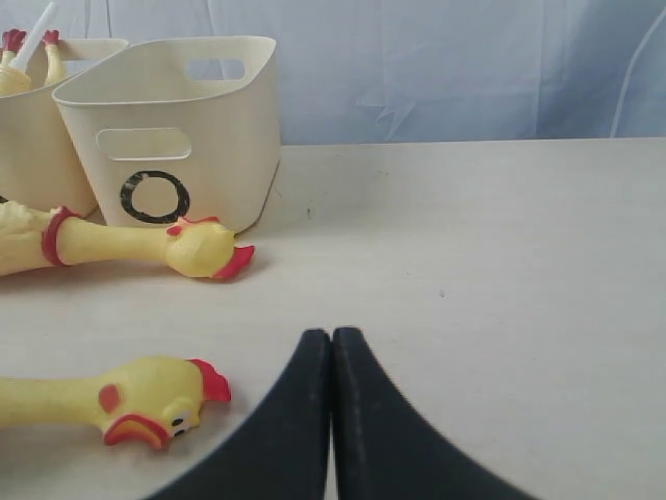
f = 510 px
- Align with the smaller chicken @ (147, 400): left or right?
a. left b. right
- a.
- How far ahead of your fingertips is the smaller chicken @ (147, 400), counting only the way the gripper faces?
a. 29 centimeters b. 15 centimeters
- b.
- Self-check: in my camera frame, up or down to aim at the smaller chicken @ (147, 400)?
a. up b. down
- b.
